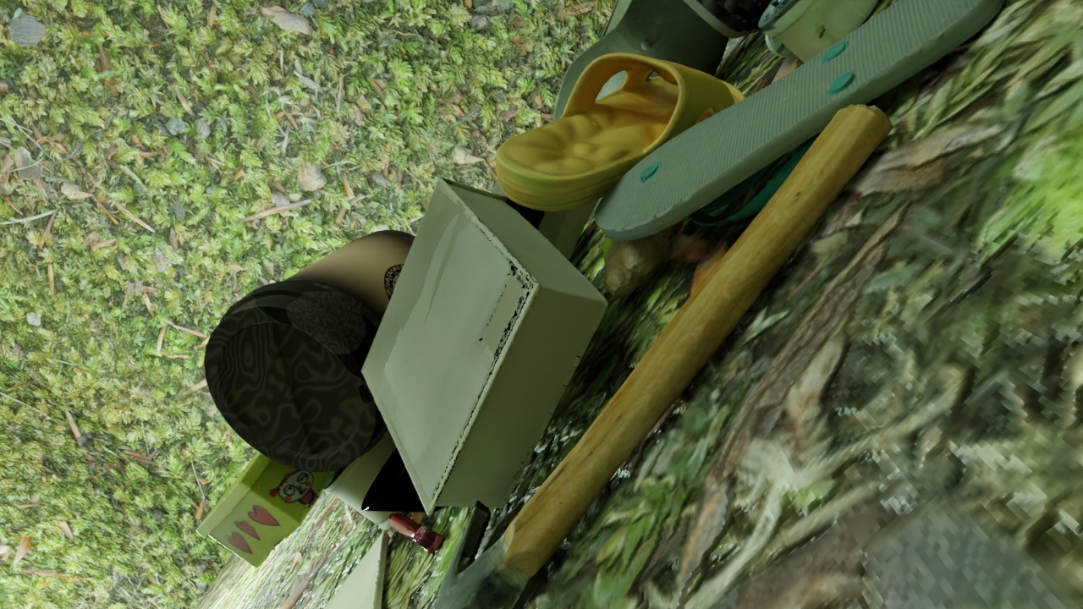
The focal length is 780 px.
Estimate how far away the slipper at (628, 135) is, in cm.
60.8
